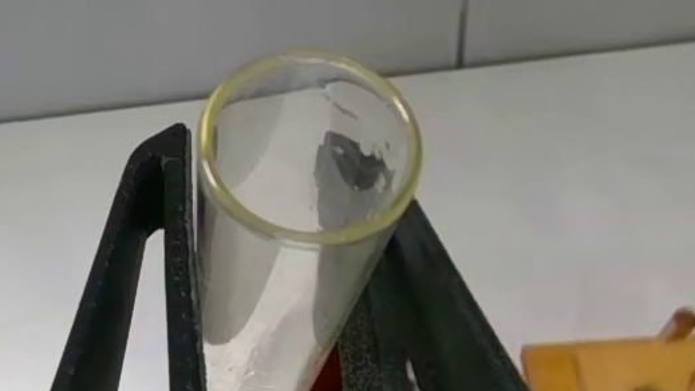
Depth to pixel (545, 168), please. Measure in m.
About 0.434 m

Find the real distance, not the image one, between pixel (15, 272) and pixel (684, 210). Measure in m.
About 0.320 m

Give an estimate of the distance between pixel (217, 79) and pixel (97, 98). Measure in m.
About 0.069 m

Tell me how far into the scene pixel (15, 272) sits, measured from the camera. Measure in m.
About 0.425 m

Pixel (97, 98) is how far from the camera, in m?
About 0.465 m

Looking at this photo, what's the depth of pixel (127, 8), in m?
About 0.409 m

